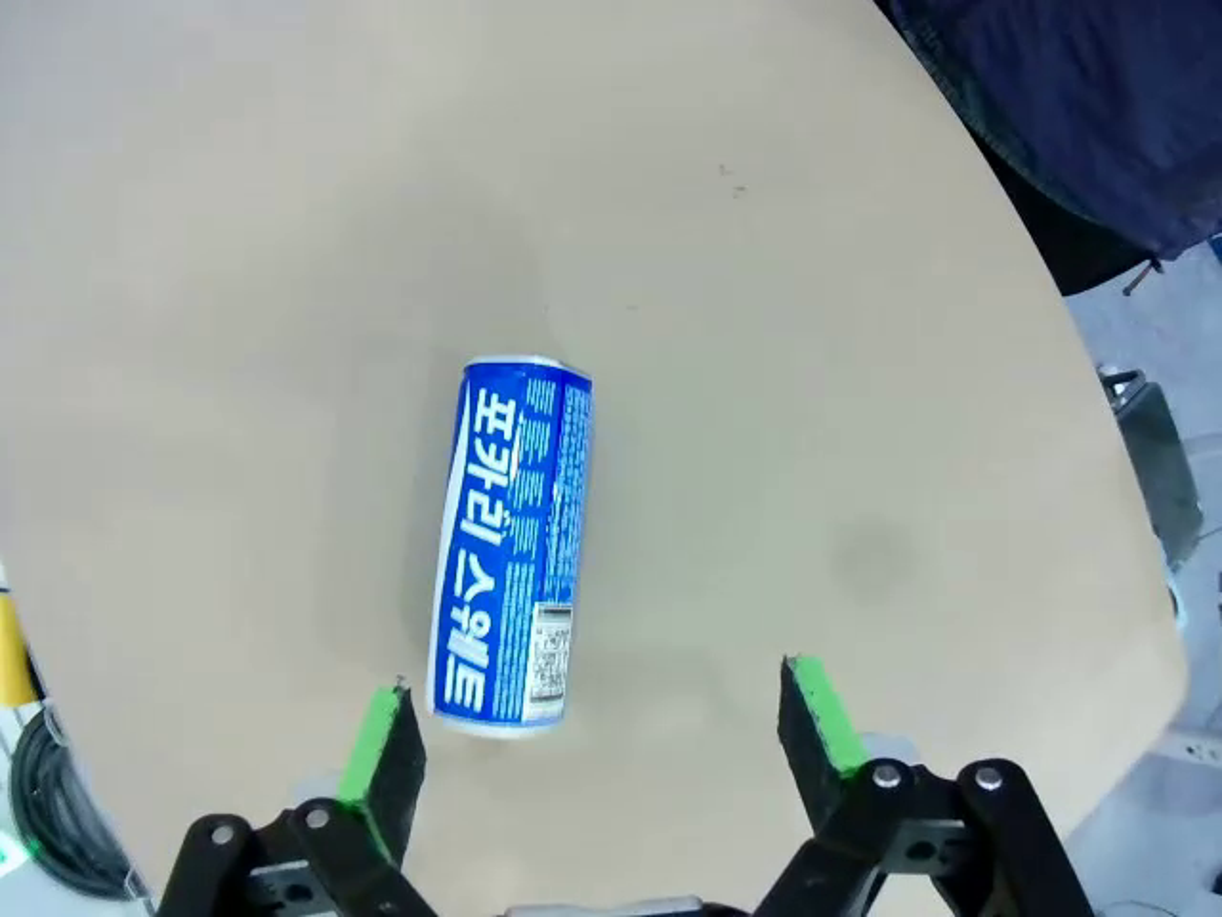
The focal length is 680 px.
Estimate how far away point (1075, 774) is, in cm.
31.7
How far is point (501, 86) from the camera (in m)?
0.302
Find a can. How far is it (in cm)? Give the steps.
Pixel: (510, 547)
Edge pixels: (491, 732), (529, 357)
Size in pixels = √((529 − 491)² + (732 − 357)²) = 377 px
Actual size ≈ 12.9 cm
Distance from the camera = focal length × actual size ÷ size in pixels = 680 × 12.9 ÷ 377 = 23.3 cm
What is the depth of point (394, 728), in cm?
11.9
